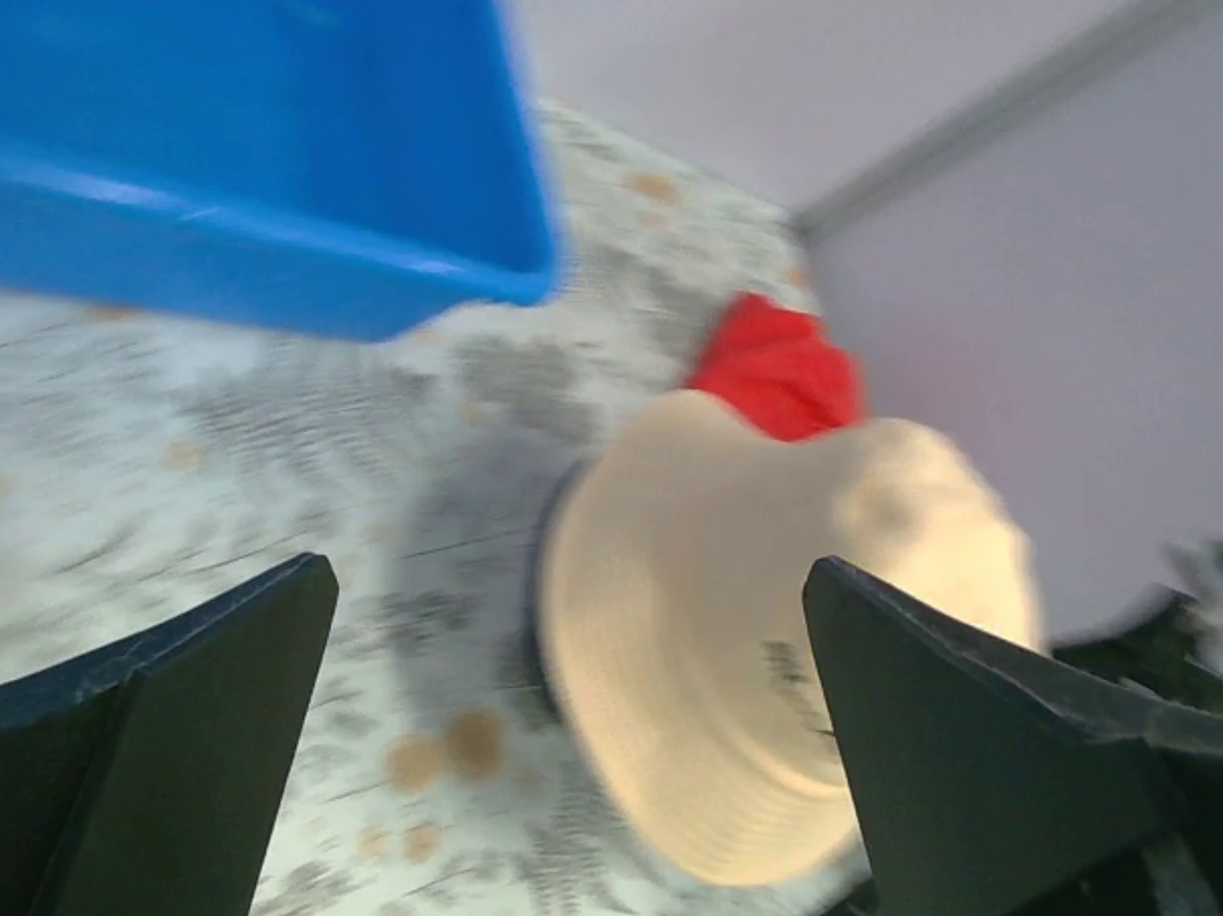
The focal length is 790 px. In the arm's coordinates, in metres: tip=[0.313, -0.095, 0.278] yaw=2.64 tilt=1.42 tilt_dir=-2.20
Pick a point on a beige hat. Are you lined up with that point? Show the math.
Beige hat: at (683, 547)
Where the gripper would land if it went straight down: (141, 743)
Gap right in the picture ≈ 0.163 m
Gap up in the picture ≈ 0.085 m
Picture right, in the arm's axes = (cos(yaw), sin(yaw)) = (cos(2.64), sin(2.64)) = (-0.877, 0.481)
Picture up, in the arm's axes = (-sin(yaw), cos(yaw)) = (-0.481, -0.877)
Move = gap right * picture right + gap up * picture up = 0.163 * (-0.877, 0.481) + 0.085 * (-0.481, -0.877) = (-0.184, 0.004) m
Target = tip + move = (0.313, -0.095) + (-0.184, 0.004) = (0.129, -0.091) m
Distance to move = sqrt((-0.184)^2 + 0.004^2) = 0.184 m
Lined up (within 0.02 m)? 0.184 >= 0.02, so no
